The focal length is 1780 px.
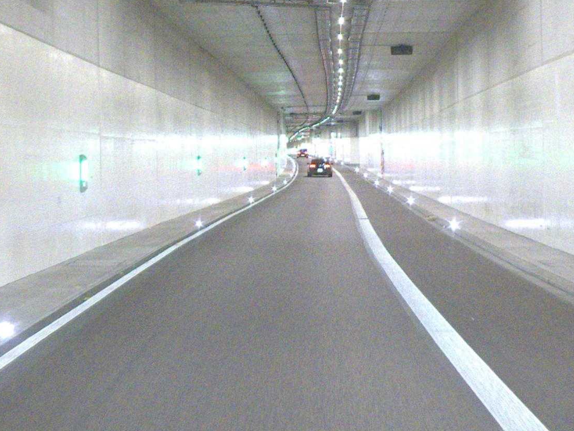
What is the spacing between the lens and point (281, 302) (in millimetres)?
19008

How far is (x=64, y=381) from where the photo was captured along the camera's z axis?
40.8 feet

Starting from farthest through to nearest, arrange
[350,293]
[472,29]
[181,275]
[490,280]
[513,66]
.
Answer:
[472,29] → [513,66] → [181,275] → [490,280] → [350,293]

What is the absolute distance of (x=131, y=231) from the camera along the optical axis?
1264 inches

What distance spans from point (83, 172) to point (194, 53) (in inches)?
821

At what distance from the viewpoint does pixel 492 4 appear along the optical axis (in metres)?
42.0

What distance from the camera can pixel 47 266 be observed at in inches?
886

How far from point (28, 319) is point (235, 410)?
20.5 ft

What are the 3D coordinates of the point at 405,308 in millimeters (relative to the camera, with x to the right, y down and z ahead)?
(1186, 927, 17863)

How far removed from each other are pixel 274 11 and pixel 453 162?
20668 millimetres

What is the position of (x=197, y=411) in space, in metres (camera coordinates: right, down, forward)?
(-0.55, 1.19, 10.97)

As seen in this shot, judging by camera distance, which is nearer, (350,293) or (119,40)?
(350,293)

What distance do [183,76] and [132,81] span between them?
33.2 ft

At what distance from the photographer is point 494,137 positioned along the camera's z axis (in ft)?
142

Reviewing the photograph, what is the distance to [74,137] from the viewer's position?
995 inches

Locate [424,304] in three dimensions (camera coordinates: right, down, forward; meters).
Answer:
(1.42, 0.91, 18.36)

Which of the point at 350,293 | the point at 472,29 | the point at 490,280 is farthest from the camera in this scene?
the point at 472,29

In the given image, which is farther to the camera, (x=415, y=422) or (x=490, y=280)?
(x=490, y=280)

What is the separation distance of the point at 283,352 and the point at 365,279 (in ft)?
26.8

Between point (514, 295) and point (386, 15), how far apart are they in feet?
86.4

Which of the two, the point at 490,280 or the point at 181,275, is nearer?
the point at 490,280

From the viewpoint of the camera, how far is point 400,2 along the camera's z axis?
4112 centimetres

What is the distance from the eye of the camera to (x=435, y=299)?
62.7ft
